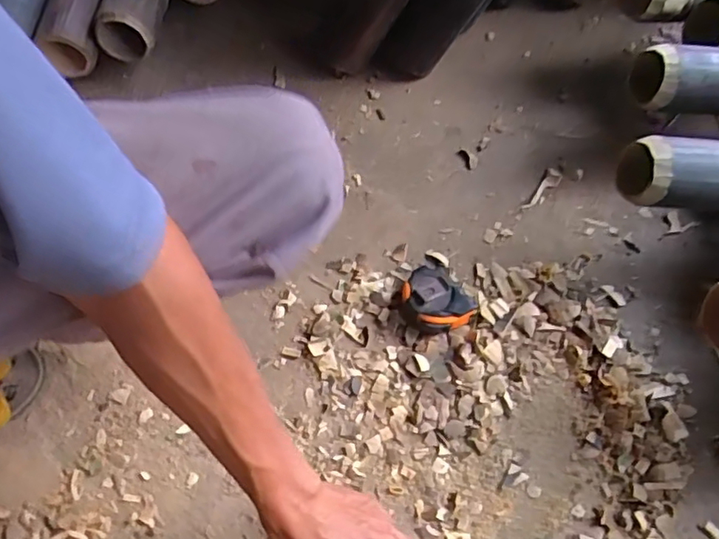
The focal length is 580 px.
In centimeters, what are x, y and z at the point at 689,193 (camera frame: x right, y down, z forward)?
(28.3, -6.6, 49.6)

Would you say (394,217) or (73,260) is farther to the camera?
(394,217)

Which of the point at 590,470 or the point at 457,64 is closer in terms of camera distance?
the point at 590,470

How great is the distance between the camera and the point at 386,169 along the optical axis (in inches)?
26.08

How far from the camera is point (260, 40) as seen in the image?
2.376 feet

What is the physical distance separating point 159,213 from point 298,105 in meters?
0.130

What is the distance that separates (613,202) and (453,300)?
22.9 cm

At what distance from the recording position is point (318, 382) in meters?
0.563

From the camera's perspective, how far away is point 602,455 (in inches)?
21.23

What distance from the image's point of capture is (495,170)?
664 mm

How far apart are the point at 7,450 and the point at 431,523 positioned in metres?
0.386

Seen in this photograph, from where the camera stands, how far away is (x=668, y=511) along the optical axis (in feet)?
1.705

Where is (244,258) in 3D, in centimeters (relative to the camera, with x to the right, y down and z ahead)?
(-7.5, -0.7, 38.0)

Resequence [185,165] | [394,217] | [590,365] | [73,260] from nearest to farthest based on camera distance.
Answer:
[73,260], [185,165], [590,365], [394,217]

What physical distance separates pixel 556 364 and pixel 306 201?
34.3 cm

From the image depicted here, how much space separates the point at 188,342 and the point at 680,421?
0.475 m

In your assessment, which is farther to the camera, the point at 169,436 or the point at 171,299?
the point at 169,436

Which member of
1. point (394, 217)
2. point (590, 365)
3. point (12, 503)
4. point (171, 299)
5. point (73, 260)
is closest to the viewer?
point (73, 260)

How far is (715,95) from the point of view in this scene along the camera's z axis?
22.05 inches

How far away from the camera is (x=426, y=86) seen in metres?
0.710

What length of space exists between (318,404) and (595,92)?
48.6 centimetres

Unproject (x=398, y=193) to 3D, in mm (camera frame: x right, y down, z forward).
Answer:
(44, -85, 648)

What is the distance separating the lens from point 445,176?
2.168ft
